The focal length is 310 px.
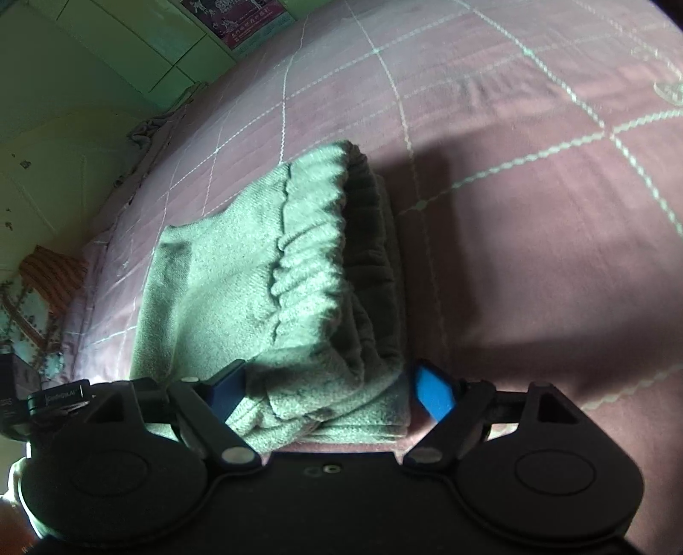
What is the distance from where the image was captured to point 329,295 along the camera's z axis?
0.409ft

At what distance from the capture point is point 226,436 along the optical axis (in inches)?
2.50

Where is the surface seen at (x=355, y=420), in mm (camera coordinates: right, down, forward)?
(11, 55, 127)

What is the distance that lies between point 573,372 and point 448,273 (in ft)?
0.283

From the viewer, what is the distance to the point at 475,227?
0.169 metres

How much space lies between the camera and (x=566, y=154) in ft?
0.478

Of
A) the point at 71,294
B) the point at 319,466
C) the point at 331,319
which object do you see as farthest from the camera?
the point at 71,294

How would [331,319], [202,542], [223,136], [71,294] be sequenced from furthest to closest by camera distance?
1. [71,294]
2. [223,136]
3. [331,319]
4. [202,542]

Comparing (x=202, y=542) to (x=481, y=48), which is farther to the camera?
(x=481, y=48)

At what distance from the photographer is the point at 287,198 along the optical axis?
174 millimetres

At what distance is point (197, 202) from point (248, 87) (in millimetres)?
405

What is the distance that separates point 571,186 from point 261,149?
1.180ft

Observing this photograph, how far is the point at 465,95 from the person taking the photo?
0.217 meters

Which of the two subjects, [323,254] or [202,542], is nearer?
[202,542]

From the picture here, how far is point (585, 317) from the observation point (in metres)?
0.113

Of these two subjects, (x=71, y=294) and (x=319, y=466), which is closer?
(x=319, y=466)

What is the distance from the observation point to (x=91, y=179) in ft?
3.465

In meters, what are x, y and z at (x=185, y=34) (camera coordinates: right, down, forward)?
(-0.781, -1.368, 1.174)

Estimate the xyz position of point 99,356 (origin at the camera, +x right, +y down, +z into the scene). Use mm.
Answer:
(-447, 131, 491)

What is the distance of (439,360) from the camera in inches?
5.92

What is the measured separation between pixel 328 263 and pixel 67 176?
1458 mm

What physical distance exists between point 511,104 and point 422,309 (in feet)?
0.578

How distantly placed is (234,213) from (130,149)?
4.099 ft
